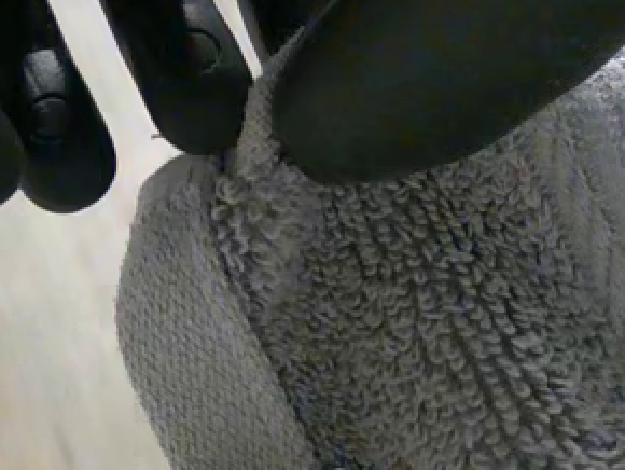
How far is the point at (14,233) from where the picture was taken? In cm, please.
66.0
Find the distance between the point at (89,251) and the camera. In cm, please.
65.7
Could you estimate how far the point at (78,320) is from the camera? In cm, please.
62.4
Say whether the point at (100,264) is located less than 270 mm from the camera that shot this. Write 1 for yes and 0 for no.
0
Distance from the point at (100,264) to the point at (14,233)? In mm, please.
77
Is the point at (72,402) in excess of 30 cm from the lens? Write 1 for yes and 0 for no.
1
